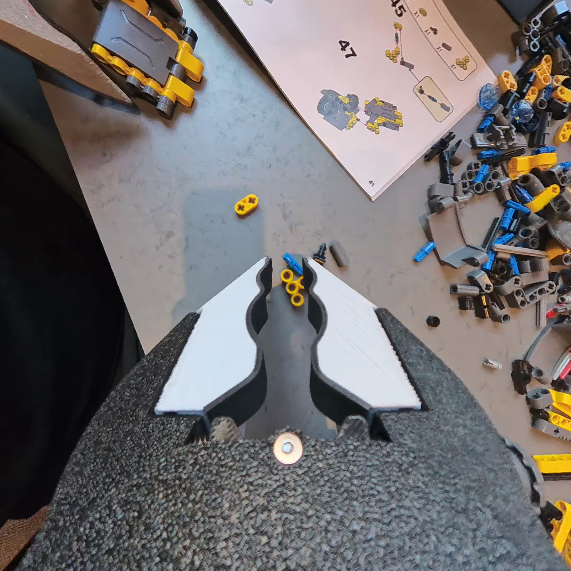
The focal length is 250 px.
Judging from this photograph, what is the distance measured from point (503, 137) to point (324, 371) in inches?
8.03

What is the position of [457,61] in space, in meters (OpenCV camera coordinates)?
(0.117, -0.152, 0.170)

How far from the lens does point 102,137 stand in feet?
0.490

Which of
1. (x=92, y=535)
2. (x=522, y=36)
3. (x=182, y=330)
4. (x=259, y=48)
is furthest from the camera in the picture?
(x=522, y=36)

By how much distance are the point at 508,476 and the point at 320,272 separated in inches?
3.45

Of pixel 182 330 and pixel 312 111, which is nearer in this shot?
pixel 182 330

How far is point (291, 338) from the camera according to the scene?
0.163 metres

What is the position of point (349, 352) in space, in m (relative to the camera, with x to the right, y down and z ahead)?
(0.020, 0.021, 0.078)

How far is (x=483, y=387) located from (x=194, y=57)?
0.921 feet

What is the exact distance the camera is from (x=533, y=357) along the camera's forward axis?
6.96 inches

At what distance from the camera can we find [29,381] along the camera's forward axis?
0.165m

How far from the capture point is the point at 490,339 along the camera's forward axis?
0.579ft

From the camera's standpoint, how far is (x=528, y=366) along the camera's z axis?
0.177 metres

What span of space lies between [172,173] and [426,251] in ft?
0.551

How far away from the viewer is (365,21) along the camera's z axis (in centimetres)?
16.0

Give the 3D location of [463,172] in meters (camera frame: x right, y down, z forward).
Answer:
(0.122, -0.078, 0.172)

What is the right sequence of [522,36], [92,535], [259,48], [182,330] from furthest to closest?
[522,36] > [259,48] > [182,330] > [92,535]

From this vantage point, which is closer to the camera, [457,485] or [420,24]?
[457,485]

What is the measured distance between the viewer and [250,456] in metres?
0.050

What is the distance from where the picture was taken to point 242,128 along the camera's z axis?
158 mm

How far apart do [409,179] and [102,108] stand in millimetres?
194

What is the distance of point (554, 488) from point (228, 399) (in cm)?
27.2

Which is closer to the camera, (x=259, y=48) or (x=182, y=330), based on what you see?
(x=182, y=330)
